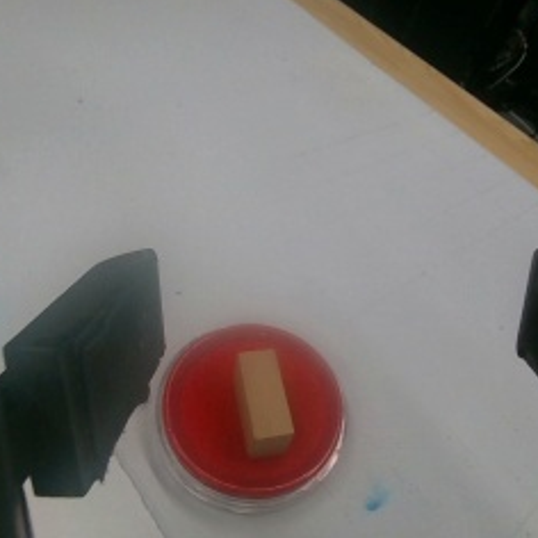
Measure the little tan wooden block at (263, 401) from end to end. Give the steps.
True span ≈ 4.0 cm
Edges: (253, 352), (274, 455)
Span in the image = √((274 - 253)² + (455 - 352)²) = 105 px
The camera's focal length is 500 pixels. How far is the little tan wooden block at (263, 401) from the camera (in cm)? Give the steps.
Distance = focal length · true span / span in the image = 500 · 4.0 / 105 = 19.0 cm
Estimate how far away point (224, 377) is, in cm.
21.3
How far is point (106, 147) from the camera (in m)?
0.307
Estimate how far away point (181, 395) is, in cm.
20.4
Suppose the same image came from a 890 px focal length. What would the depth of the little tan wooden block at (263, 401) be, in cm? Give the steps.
Distance = focal length · true span / span in the image = 890 · 4.0 / 105 = 33.9 cm
